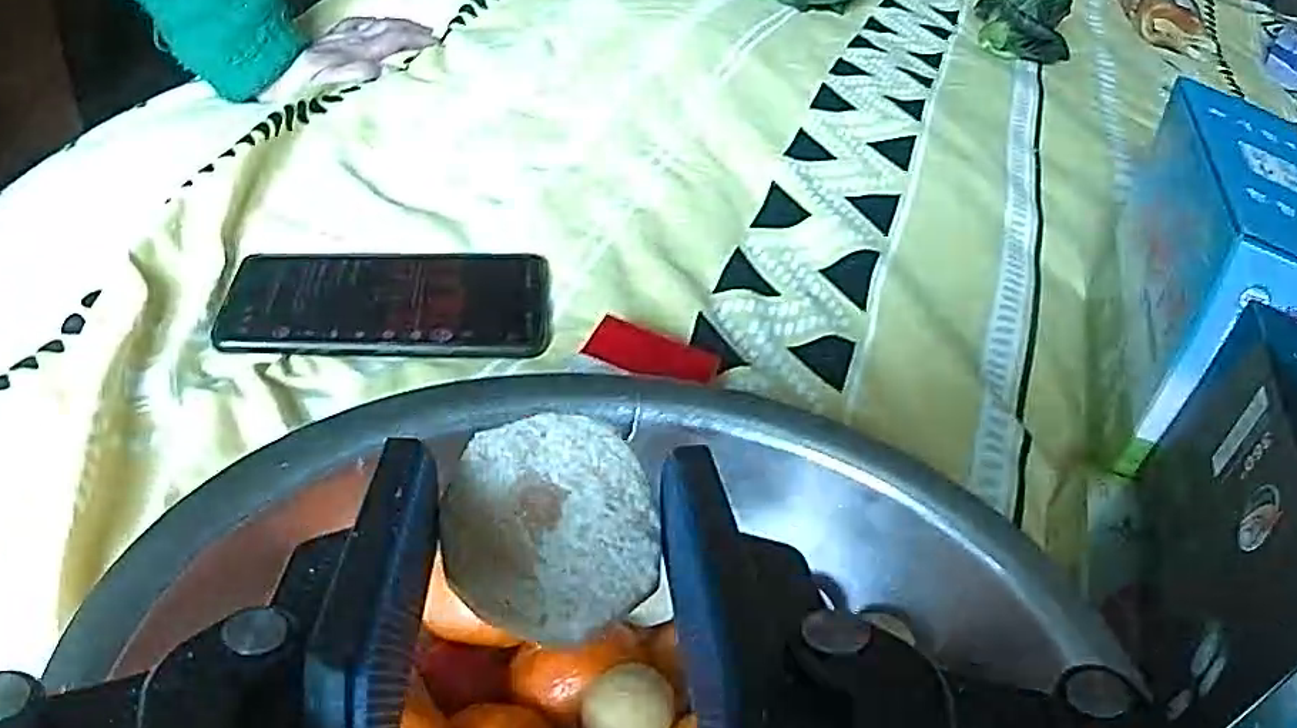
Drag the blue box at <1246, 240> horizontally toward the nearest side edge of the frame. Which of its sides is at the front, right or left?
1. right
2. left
1
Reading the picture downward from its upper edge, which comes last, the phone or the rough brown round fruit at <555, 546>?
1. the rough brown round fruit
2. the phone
1
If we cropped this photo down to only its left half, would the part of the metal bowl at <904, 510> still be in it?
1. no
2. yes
1
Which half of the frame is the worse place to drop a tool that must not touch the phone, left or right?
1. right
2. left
2
